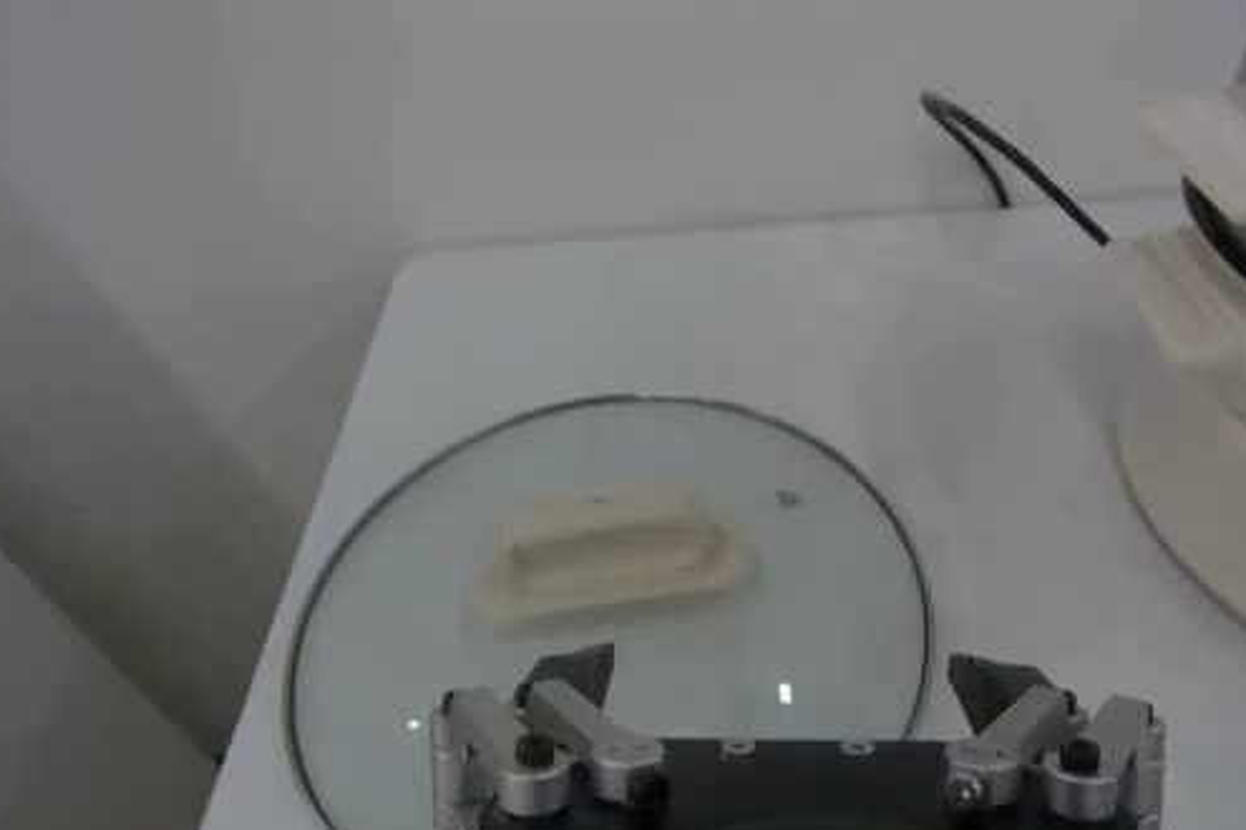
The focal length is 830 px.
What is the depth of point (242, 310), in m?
0.609
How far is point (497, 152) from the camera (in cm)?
55.5
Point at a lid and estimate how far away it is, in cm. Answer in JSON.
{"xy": [607, 592], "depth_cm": 33.8}
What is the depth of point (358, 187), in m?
0.559
